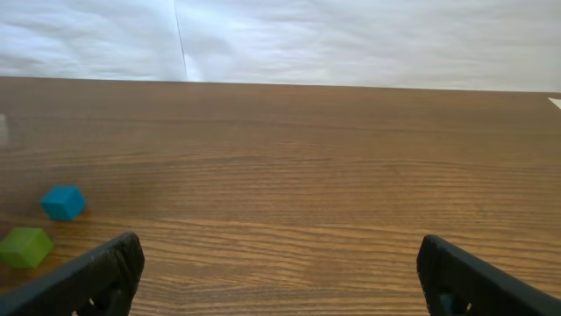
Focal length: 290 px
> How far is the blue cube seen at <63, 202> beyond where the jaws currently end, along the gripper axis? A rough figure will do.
17 centimetres
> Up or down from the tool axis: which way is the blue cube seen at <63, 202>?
Down
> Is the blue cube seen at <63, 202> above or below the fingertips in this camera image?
Above
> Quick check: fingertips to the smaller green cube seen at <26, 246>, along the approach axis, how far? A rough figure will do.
11 centimetres
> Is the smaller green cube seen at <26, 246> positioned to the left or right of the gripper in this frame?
Left
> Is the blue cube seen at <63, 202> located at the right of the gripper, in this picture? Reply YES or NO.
NO
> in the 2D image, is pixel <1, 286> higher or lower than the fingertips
Lower
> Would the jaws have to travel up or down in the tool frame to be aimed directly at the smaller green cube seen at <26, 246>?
Down
